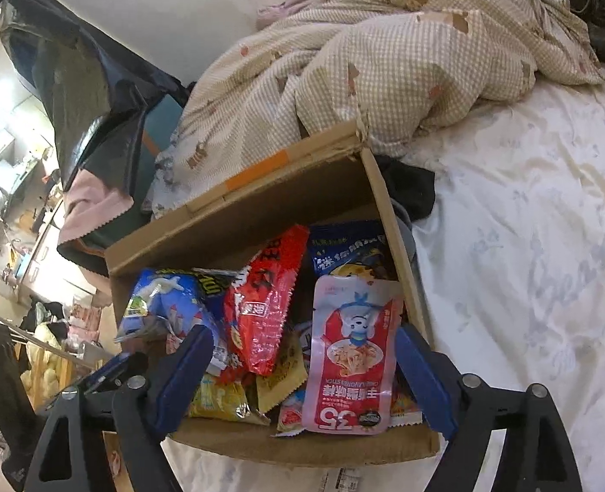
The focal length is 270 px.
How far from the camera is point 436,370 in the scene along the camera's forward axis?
2.91 inches

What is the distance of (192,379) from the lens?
0.084 metres

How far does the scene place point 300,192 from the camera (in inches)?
6.90

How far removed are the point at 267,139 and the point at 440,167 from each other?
28.0 centimetres

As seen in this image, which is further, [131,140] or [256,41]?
[131,140]

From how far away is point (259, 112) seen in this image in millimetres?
413

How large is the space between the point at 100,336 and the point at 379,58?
2.450 m

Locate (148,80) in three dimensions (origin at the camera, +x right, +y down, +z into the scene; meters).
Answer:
(-0.778, -0.848, 0.979)

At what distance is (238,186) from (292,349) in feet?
0.806

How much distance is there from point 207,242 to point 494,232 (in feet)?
0.888

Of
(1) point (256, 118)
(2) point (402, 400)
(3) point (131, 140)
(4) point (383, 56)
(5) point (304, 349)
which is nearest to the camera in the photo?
(2) point (402, 400)

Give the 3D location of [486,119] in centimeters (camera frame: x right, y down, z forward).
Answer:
(25.2, -17.7, 26.9)

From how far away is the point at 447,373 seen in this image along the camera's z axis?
0.071 m

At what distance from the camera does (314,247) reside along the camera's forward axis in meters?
0.203

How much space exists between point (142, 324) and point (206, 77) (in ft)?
2.002

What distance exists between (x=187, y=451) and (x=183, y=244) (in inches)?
11.21

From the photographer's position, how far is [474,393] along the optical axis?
0.059 meters

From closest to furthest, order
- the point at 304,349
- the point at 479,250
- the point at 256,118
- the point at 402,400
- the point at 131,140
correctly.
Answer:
the point at 402,400, the point at 304,349, the point at 479,250, the point at 256,118, the point at 131,140

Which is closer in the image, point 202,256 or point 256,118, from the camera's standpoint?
point 202,256

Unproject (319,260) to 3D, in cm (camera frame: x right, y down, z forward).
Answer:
(1.2, 1.1, 19.6)

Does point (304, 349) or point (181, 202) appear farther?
point (181, 202)

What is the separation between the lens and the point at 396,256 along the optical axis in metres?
0.125

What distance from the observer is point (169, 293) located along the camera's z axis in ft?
0.589
